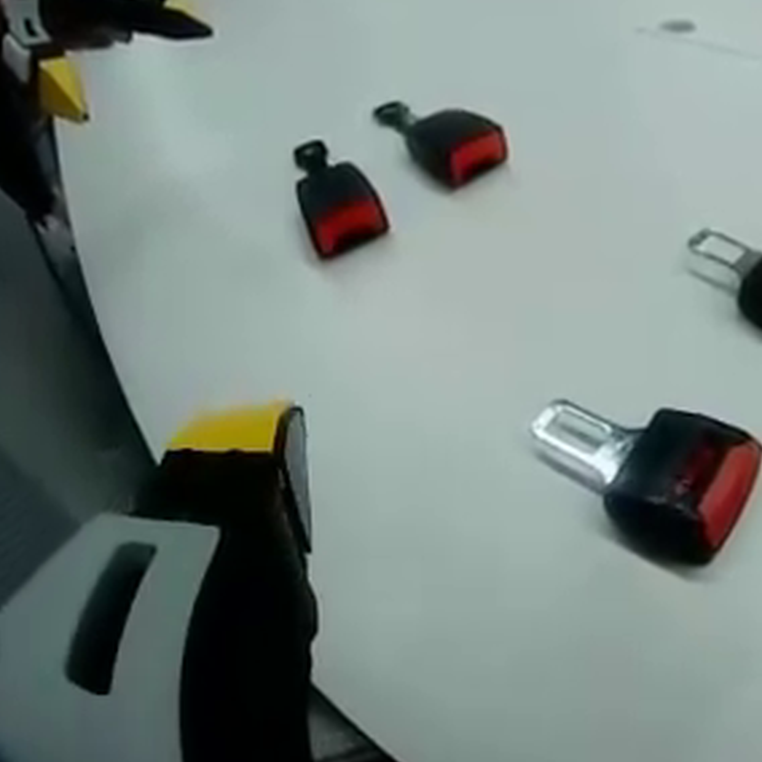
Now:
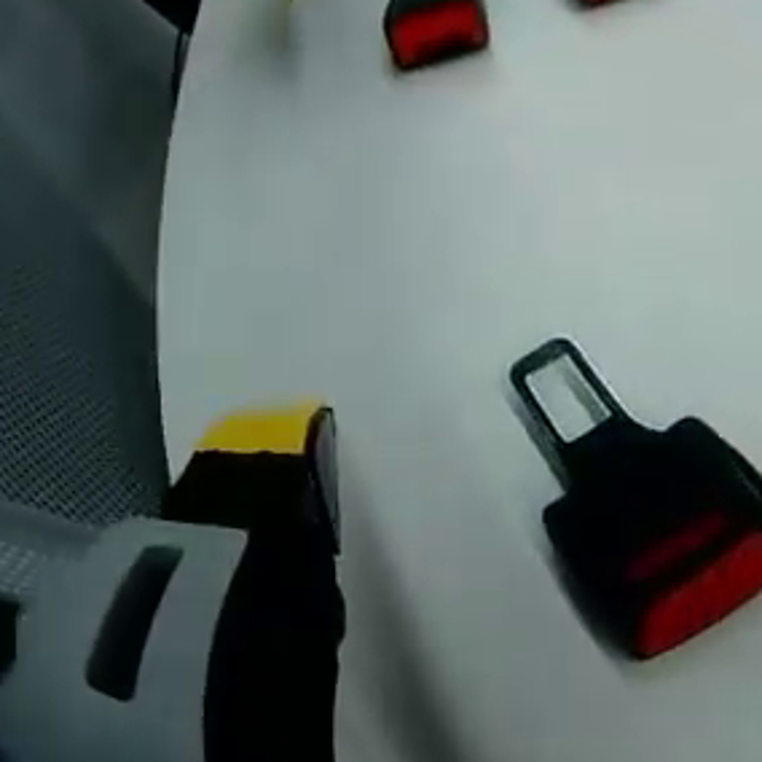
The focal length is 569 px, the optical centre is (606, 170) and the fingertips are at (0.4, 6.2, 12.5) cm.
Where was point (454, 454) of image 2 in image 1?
[516, 498]
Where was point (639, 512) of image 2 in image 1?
[661, 471]
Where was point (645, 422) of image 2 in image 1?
[633, 426]
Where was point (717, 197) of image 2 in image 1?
[605, 296]
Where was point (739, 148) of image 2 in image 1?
[606, 264]
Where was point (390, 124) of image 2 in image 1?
[336, 302]
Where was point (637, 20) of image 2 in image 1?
[496, 191]
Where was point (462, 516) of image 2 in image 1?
[543, 534]
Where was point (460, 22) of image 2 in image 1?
[364, 215]
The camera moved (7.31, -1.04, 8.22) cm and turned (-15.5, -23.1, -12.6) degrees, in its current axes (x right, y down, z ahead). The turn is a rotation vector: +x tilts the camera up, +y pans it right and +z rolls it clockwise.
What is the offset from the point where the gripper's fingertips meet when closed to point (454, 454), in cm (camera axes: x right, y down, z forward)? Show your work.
Match in image 1: (516, 498)
Lens distortion: noticeable, but triangulation still works here
Corrected for the turn = (516, 498) rotated by (15.5, 23.1, 12.6) degrees = (699, 316)
Disparity in x = 699 - 454 = 245 px
Pixels from centre = 699 - 606 = 93 px
Depth = (focal length * move right - pixels from centre * move ahead) / disparity = (569 * 7.31 - 93 * 8.22) / 245 = (4159.39 - 764.46) / 245 = 3394.93 / 245 = 13.9 cm
Right of the camera ≈ -4.2 cm
Down from the camera ≈ 7.9 cm
From the fingertips = (right, down, depth) - fingertips = (-4.2, 7.9, 13.9) - (0.4, 6.2, 12.5) = (-4.6, 1.7, 1.4) cm
If I closed now, would that point be between the fingertips? maybe
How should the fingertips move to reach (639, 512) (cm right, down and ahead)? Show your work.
Match in image 1: (661, 471)
Lens distortion: noticeable, but triangulation still works here
Corrected for the turn = (661, 471) rotated by (15.5, 23.1, 12.6) degrees = (841, 344)
Disparity in x = 841 - 639 = 202 px
Pixels from centre = 841 - 606 = 235 px
Depth = (focal length * move right - pixels from centre * move ahead) / disparity = (569 * 7.31 - 235 * 8.22) / 202 = (4159.39 - 1931.7) / 202 = 2227.69 / 202 = 11.0 cm
Right of the camera ≈ 0.7 cm
Down from the camera ≈ 7.6 cm
From the fingertips = (right, down, depth) - fingertips = (0.7, 7.6, 11.0) - (0.4, 6.2, 12.5) = (0.3, 1.4, -1.5) cm
If I closed now, would that point be between the fingertips? maybe
